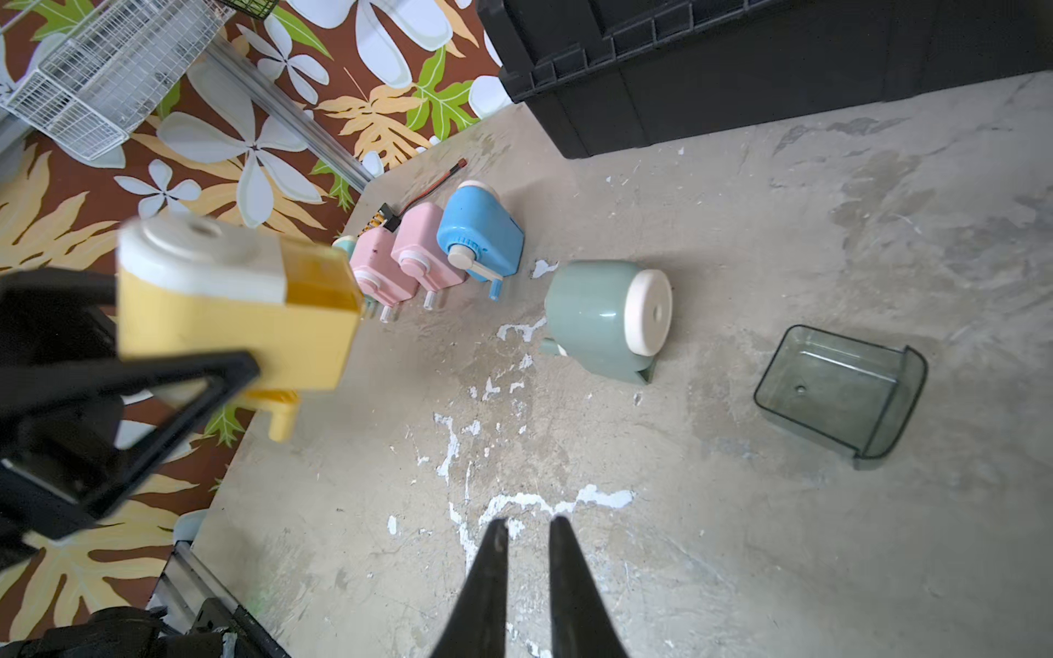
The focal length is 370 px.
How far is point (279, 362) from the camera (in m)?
0.179
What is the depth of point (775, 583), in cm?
18.6
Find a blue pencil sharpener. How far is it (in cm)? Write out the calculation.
Location: (480, 234)
Edges: (447, 205), (518, 266)
Apparent size = √((518 − 447)² + (266 − 205)²) = 94 px
Actual size ≈ 9.3 cm
Depth = focal length × actual size / apparent size = 370 × 9.3 / 94 = 36.6 cm
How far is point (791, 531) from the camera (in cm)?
19.1
